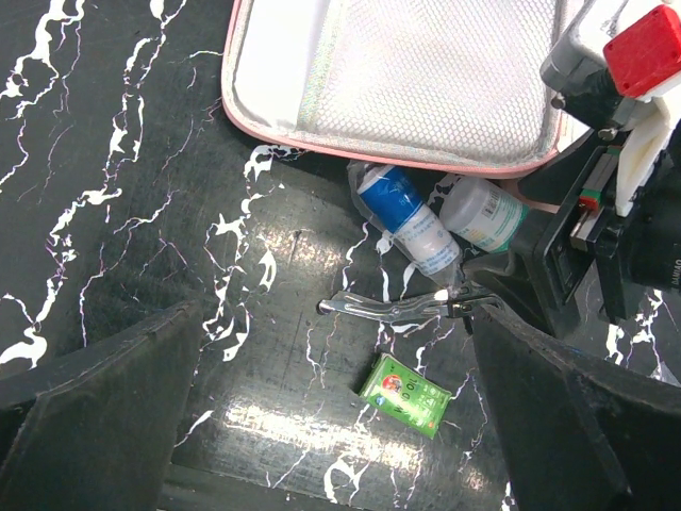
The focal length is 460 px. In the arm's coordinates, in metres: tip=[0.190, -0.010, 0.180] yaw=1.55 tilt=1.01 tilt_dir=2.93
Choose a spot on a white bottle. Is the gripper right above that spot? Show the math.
White bottle: at (484, 213)
Where the gripper would land: (267, 310)
Gap right in the image ≈ 0.141 m
Gap up in the image ≈ 0.066 m
Image right, in the arm's axes = (cos(yaw), sin(yaw)) = (cos(1.55), sin(1.55)) = (0.021, 1.000)
Image up, in the arm's axes = (-sin(yaw), cos(yaw)) = (-1.000, 0.021)
Move = gap right × image right + gap up × image up = 0.141 × (0.021, 1.000) + 0.066 × (-1.000, 0.021) = (-0.063, 0.142) m
Goal = tip + move = (0.190, -0.010) + (-0.063, 0.142) = (0.127, 0.132) m
Distance to move = √((-0.063)² + 0.142²) = 0.155 m
Lined up (within 0.02 m)? 0.155 ≥ 0.02, so no
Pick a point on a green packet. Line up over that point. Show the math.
Green packet: at (399, 393)
Where the gripper would land: (267, 310)
Gap right in the image ≈ 0.086 m
Gap up in the image ≈ -0.055 m
Image right, in the arm's axes = (cos(yaw), sin(yaw)) = (cos(1.55), sin(1.55)) = (0.021, 1.000)
Image up, in the arm's axes = (-sin(yaw), cos(yaw)) = (-1.000, 0.021)
Move = gap right × image right + gap up × image up = 0.086 × (0.021, 1.000) + (-0.055) × (-1.000, 0.021) = (0.057, 0.085) m
Goal = tip + move = (0.190, -0.010) + (0.057, 0.085) = (0.247, 0.075) m
Distance to move = √(0.057² + 0.085²) = 0.102 m
Lined up before moving (within 0.02 m)? 0.102 ≥ 0.02, so no
